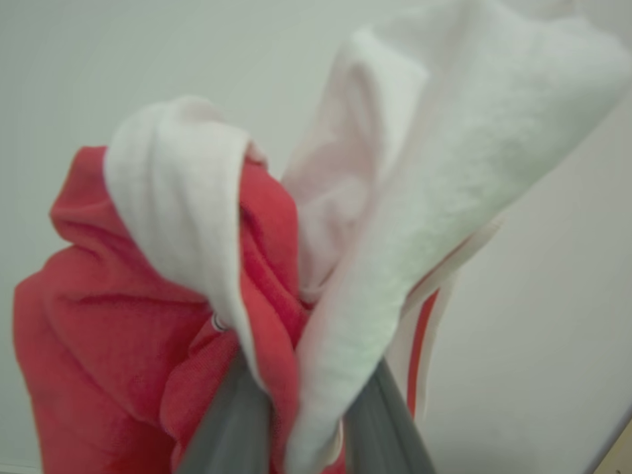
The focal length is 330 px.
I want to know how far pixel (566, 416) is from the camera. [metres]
approximately 0.605 m
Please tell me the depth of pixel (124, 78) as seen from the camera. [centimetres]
approximately 43.7 cm
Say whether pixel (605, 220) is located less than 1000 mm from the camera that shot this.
yes
